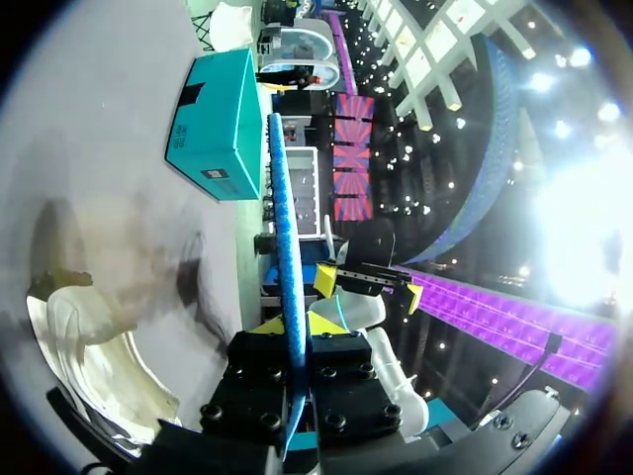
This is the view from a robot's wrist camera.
Operator: What's the depth of pixel (275, 64) in this frame? Report lengths in m.
Robot: 4.04
Operator: depth from camera for pixel (211, 126)
Report lengths in m.
Robot: 0.31
Operator: Which object, pixel (357, 64) or pixel (199, 323), has more distance to the camera?
Robot: pixel (357, 64)
Operator: So how far away from us is pixel (192, 104) in this picture? Report lengths in m.
Robot: 0.31
Operator: I'd like the distance from the camera to pixel (415, 338). Report lengths in m.
Robot: 5.09
Operator: Quick one: depth of pixel (413, 168)? Report lengths in m.
Robot: 5.39
